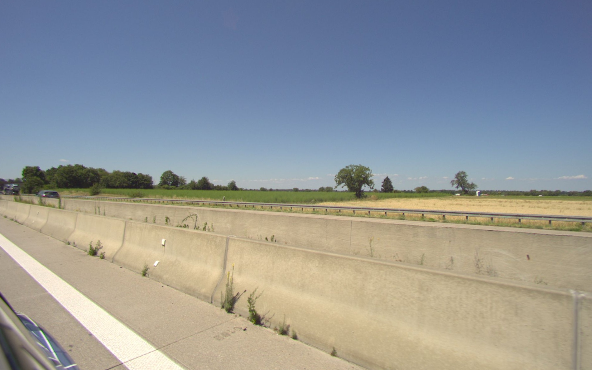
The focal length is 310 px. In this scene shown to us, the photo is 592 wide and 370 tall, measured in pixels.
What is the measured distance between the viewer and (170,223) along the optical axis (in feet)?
31.5

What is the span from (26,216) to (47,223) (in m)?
4.11

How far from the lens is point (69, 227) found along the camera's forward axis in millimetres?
9124

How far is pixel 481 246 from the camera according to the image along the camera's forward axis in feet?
13.7

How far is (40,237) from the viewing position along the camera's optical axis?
31.4 ft

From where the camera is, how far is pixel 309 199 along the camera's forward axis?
56.5 metres

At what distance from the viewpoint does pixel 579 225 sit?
735 inches

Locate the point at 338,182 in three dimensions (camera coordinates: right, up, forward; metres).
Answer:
(9.68, 0.63, 71.62)

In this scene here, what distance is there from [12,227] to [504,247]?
16.5 metres

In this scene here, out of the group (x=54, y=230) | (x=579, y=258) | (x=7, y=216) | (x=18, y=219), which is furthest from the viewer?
(x=7, y=216)

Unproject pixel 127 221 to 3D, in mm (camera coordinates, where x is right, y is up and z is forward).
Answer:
(-6327, -1324, 11597)

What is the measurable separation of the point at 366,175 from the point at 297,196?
16966 millimetres

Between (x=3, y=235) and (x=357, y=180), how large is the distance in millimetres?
63882

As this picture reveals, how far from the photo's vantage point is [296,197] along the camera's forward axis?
5595cm

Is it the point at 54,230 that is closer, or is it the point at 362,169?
the point at 54,230

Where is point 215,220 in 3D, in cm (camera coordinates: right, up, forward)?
(-210, -90, 810)

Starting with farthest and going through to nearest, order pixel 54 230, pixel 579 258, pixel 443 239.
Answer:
1. pixel 54 230
2. pixel 443 239
3. pixel 579 258

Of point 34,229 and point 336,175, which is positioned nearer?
point 34,229

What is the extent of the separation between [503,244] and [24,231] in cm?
1431

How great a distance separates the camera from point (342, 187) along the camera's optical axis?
6872 centimetres

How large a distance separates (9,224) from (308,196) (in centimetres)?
4816

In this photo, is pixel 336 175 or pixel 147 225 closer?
pixel 147 225

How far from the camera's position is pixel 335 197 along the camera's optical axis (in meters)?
60.2
